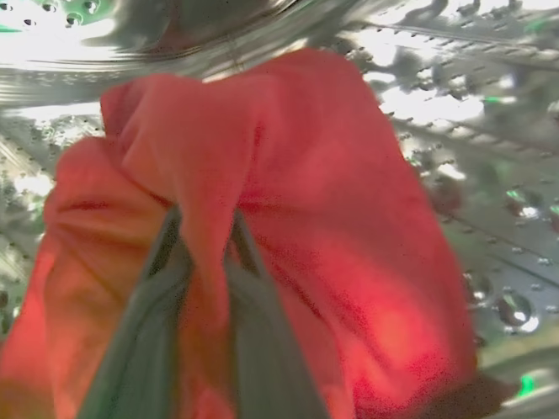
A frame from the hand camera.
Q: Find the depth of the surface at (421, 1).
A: Approximately 26.4 cm.
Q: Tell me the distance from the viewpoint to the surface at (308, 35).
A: 28.7 cm or so.
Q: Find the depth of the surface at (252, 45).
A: About 29.1 cm from the camera.
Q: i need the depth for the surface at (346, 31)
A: Maybe 28.2 cm.
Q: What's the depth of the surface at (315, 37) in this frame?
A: That's 28.6 cm.
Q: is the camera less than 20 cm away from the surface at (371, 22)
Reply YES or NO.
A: NO
